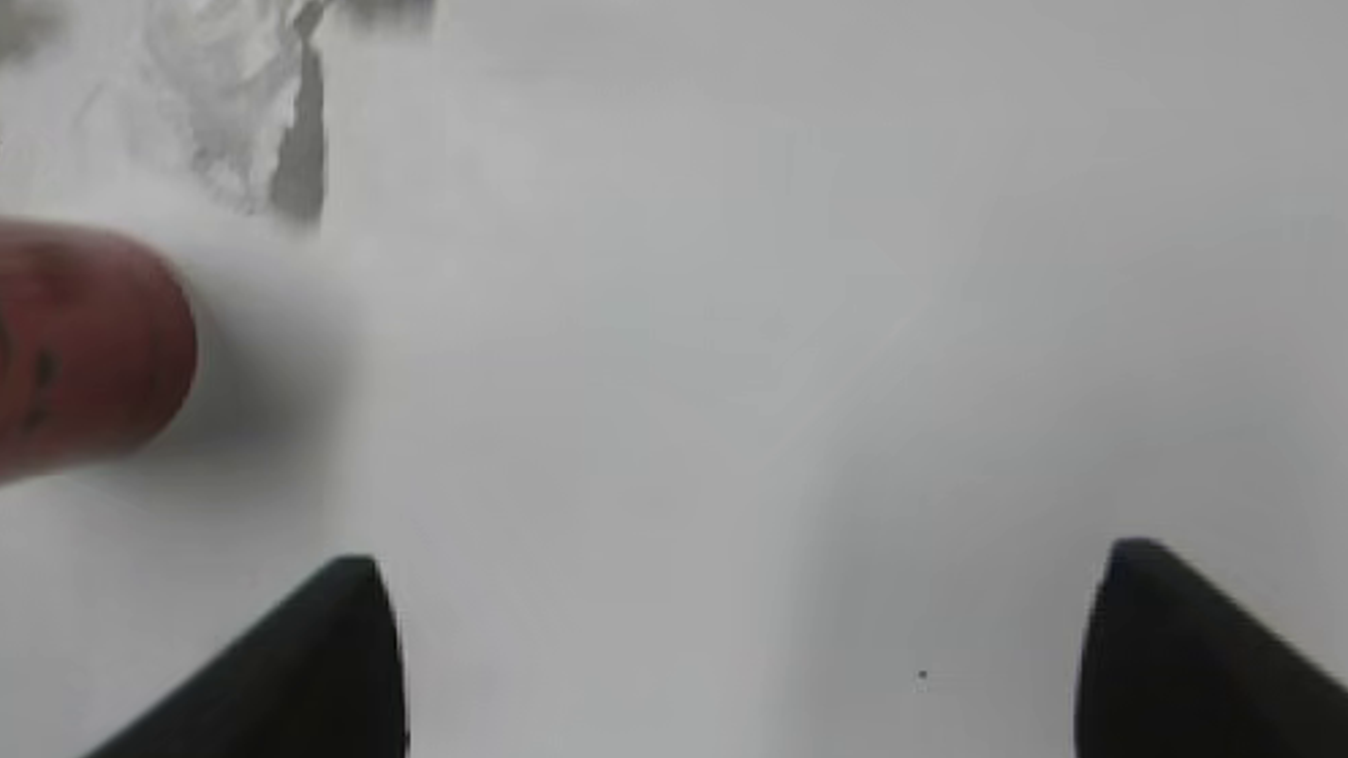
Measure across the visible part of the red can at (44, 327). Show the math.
Physical size ≈ 4.9 cm
Edges: (44, 224), (44, 471)
Apparent size = 471 - 224 = 247 px
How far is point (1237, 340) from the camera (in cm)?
31.7
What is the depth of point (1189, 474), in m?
0.318
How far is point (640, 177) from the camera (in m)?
0.311
